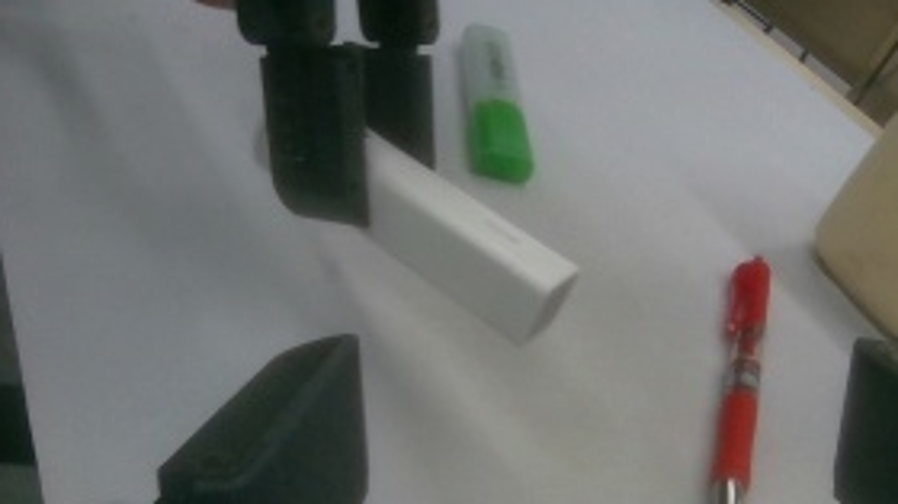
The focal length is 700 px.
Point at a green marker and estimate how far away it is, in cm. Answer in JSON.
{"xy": [498, 136], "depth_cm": 28.8}
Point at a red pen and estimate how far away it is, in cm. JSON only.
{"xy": [748, 290], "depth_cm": 27.9}
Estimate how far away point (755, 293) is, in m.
0.278
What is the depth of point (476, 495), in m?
0.185
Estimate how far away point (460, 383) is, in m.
0.210
